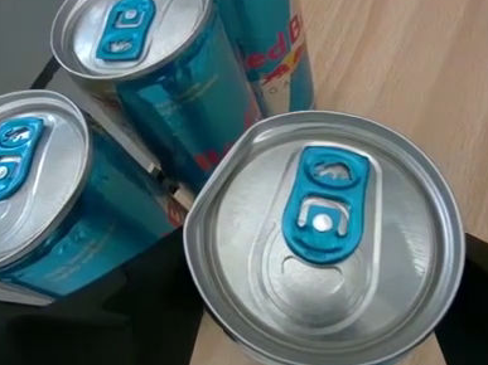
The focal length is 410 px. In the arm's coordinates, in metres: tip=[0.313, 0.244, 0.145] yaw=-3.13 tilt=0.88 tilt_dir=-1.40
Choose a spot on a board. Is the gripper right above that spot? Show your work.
Board: at (465, 57)
Spot straight below the gripper: (305, 232)
Gap right in the image ≈ 0.096 m
Gap up in the image ≈ 0.144 m
Image right, in the arm's axes = (cos(yaw), sin(yaw)) = (cos(-3.13), sin(-3.13)) = (-1.000, -0.012)
Image up, in the arm's axes = (-sin(yaw), cos(yaw)) = (0.012, -1.000)
Move = gap right × image right + gap up × image up = 0.096 × (-1.000, -0.012) + 0.144 × (0.012, -1.000) = (-0.094, -0.145) m
Goal = tip + move = (0.313, 0.244) + (-0.094, -0.145) = (0.219, 0.099) m
Length of the move = √((-0.094)² + (-0.145)²) = 0.173 m
Lined up (within 0.02 m)? 0.173 ≥ 0.02, so no
